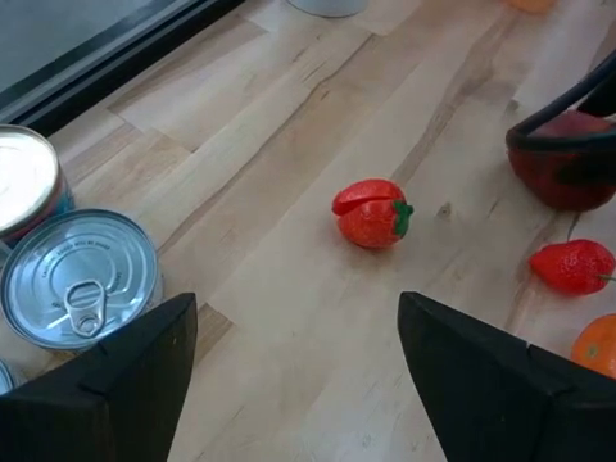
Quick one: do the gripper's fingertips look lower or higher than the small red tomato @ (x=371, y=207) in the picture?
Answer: Lower
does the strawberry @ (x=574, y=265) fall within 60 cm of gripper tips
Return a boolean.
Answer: True
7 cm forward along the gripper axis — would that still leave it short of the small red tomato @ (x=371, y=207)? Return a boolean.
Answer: True
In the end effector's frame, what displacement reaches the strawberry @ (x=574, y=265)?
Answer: 18.5 cm right, 5.0 cm down, 14.0 cm forward
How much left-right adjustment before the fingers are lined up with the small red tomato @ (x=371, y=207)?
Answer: 5.7 cm right
